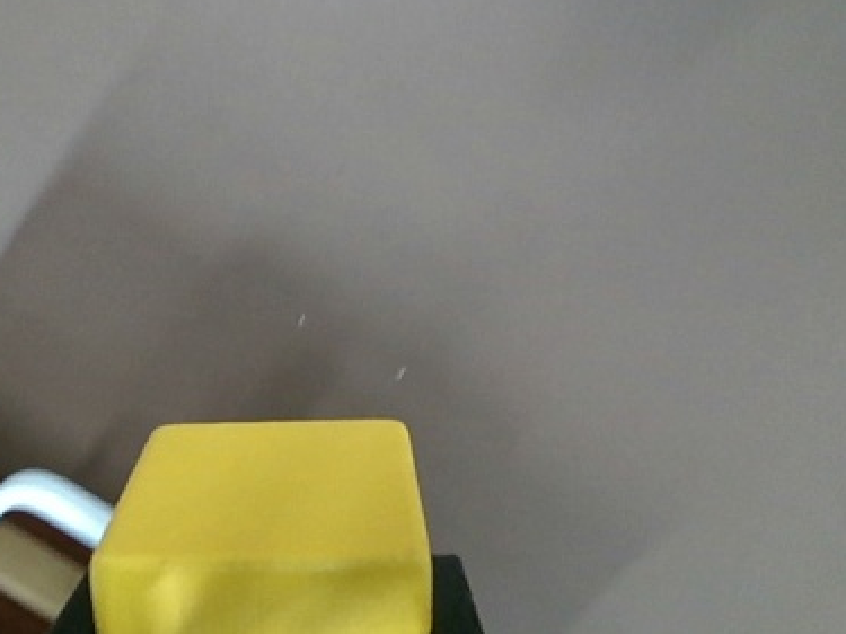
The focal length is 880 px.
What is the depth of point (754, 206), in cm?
40.2
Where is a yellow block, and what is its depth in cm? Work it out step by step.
Position in the image: (265, 558)
Endpoints: (98, 619), (429, 619)
Span in pixels = 429 - 98 = 331 px
True span ≈ 5.0 cm
Depth = focal length · true span / span in pixels = 880 · 5.0 / 331 = 13.3 cm
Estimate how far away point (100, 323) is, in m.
0.427
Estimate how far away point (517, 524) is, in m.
0.451
